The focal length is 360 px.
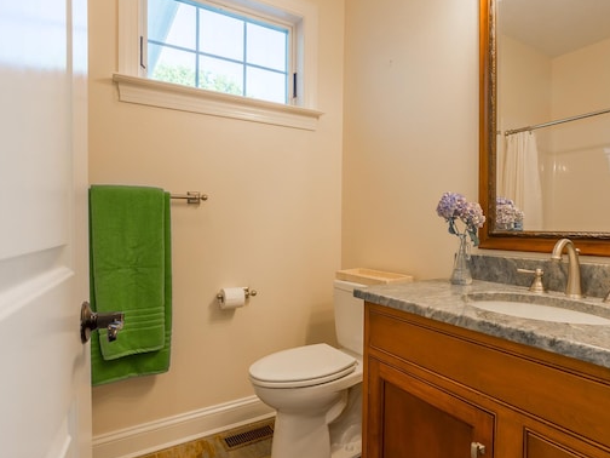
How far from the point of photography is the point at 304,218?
2.13 meters

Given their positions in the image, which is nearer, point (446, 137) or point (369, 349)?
point (369, 349)

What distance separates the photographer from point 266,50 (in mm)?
2140

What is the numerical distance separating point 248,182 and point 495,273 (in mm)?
1276

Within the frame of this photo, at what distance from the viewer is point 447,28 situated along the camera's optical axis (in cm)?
155

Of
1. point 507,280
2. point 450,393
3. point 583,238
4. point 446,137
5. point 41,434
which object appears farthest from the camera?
point 446,137

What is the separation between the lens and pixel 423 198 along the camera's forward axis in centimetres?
167

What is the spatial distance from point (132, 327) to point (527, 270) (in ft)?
5.20

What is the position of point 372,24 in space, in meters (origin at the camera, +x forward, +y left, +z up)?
(2.00, -0.38, 1.12)

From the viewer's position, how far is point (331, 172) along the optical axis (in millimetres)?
2214

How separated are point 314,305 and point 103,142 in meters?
1.35

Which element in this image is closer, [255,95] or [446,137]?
[446,137]

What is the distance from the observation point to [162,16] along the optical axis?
1888mm

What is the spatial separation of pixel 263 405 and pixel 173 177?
4.26ft

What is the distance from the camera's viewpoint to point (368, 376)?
3.82 feet

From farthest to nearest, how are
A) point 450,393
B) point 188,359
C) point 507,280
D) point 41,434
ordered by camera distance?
point 188,359
point 507,280
point 450,393
point 41,434

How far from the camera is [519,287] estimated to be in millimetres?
1207

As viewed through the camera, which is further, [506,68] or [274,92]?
[274,92]

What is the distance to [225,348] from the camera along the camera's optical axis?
1.92 m

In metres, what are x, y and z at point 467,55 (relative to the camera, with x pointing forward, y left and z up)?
(1.47, -0.68, 0.72)

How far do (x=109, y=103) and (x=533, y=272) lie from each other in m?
1.83

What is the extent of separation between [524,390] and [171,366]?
1591 millimetres

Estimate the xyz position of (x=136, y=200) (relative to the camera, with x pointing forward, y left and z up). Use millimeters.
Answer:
(1624, 720, 121)
